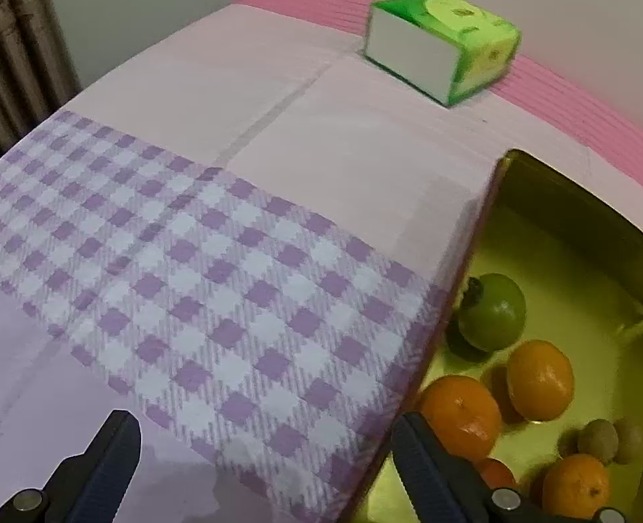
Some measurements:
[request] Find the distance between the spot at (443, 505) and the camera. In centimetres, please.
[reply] 7.5 cm.
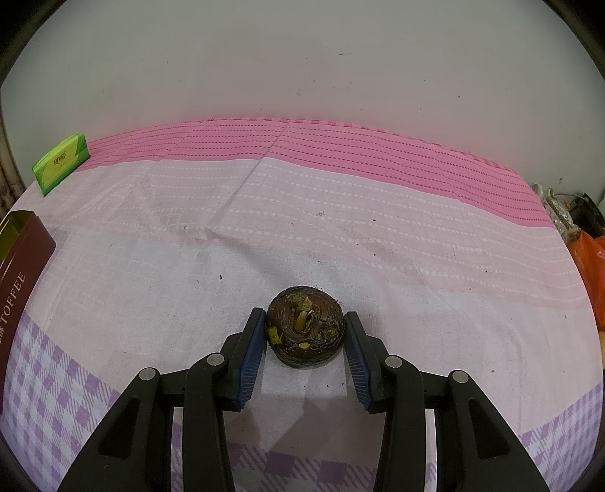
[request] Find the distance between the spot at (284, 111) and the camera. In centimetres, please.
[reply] 32.7 cm.
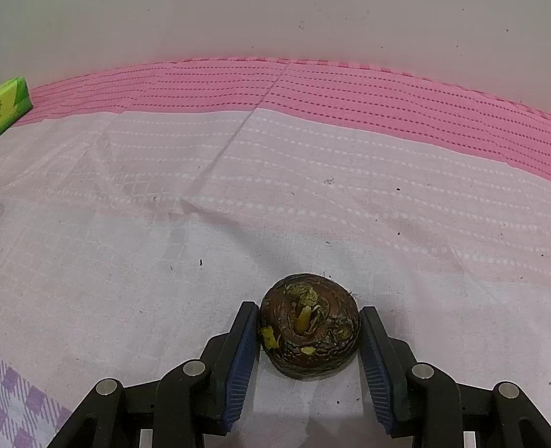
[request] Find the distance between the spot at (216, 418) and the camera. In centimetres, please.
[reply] 6.3 cm.
